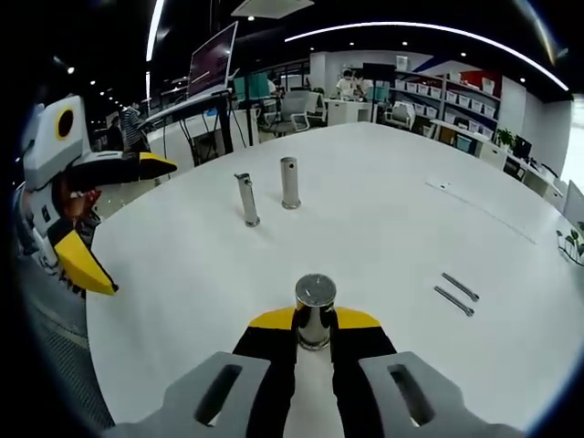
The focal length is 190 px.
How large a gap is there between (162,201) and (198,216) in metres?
0.124

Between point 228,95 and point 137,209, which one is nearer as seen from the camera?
point 137,209

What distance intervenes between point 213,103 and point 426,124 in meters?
5.080

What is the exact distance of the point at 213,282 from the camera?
16.1cm

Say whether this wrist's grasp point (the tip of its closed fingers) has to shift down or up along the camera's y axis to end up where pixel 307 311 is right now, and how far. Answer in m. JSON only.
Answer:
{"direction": "up", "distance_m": 0.018}

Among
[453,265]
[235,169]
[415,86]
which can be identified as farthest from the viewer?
[415,86]

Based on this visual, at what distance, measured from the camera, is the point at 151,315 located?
0.124 metres

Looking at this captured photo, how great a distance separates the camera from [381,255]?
184 millimetres

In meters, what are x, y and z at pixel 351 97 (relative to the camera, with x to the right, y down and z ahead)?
(1.073, -2.819, 3.552)

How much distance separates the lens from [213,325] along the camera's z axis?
0.417 feet

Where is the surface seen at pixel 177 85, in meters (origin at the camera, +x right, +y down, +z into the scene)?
(-3.396, -3.726, 3.338)

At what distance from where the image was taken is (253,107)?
168.3cm

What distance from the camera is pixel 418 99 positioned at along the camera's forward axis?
3509mm

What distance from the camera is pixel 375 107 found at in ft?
10.223

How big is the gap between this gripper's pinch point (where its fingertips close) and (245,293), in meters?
0.061

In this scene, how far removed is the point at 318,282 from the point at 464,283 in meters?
0.172

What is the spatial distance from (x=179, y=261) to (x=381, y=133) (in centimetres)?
77.3

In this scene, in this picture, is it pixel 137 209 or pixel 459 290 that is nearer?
pixel 459 290

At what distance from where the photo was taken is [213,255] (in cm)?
18.7

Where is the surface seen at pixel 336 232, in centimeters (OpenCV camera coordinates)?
(3.6, 1.0, 21.4)

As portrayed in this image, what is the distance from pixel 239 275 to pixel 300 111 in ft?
8.866

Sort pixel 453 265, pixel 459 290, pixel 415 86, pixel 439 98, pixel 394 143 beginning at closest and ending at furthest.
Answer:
pixel 459 290 → pixel 453 265 → pixel 394 143 → pixel 439 98 → pixel 415 86

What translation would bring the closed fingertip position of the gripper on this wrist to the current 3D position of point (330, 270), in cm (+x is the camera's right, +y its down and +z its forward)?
(2.1, -1.9, 4.7)

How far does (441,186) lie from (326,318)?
0.360 meters

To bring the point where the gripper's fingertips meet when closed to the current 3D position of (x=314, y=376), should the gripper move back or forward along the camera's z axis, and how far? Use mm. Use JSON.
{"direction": "back", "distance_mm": 27}

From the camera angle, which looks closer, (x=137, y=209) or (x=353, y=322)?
(x=353, y=322)

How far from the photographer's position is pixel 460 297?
0.131 meters
